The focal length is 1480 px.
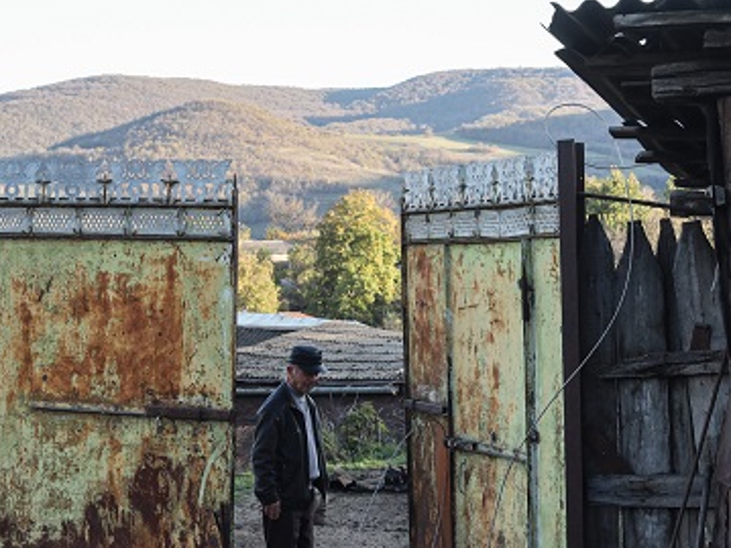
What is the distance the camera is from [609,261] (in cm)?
824

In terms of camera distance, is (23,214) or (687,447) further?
(23,214)

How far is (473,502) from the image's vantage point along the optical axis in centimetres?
928

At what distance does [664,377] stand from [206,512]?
2935mm

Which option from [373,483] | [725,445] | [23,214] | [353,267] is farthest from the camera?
[353,267]

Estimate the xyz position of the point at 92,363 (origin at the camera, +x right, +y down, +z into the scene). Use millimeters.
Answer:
(-1714, 563, 9253)

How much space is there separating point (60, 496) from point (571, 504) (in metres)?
3.28

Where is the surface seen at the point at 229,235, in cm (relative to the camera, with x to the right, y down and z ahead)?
(-85, -24, 917)

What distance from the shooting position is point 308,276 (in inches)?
2615

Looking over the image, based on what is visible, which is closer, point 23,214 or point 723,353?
point 723,353

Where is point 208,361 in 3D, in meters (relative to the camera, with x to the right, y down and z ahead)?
(-0.97, 0.54, 9.09)

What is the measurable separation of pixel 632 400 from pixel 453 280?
5.93ft

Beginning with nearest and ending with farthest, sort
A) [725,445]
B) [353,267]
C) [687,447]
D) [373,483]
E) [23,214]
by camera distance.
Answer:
[725,445]
[687,447]
[23,214]
[373,483]
[353,267]

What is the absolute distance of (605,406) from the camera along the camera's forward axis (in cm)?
812

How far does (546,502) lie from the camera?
838 centimetres

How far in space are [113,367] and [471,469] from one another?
2.33m

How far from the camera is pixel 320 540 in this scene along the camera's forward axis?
45.0 ft

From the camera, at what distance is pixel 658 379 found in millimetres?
7966

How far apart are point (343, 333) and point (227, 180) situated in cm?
2646

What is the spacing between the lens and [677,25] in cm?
585

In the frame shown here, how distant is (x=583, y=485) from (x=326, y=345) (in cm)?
2379

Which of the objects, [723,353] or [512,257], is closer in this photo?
[723,353]

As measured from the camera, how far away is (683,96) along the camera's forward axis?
6213 millimetres
